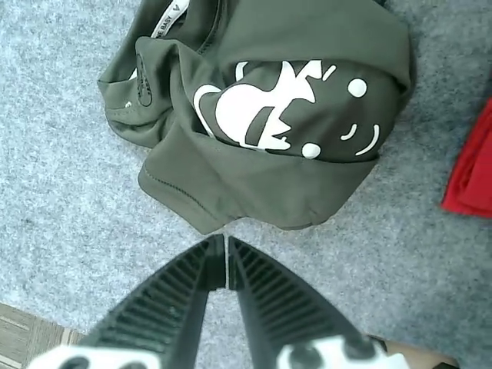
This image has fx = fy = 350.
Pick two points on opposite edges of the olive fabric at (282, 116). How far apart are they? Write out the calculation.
Real size ≈ 18.5 cm
Edges: (107, 116), (394, 116)
Size in pixels = 394 - 107 = 287 px
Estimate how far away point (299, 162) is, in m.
0.203
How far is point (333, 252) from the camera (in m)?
0.245
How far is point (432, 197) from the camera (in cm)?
23.1
